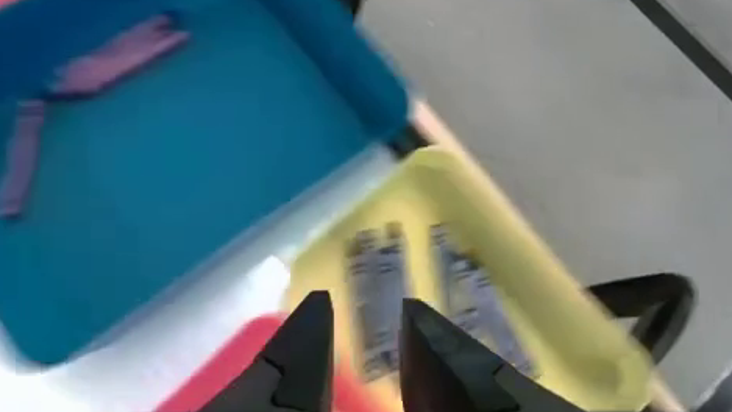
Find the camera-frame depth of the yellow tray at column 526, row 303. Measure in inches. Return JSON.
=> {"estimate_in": 12.5}
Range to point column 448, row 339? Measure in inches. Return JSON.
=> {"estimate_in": 3.3}
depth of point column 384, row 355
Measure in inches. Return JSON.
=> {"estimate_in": 12.1}
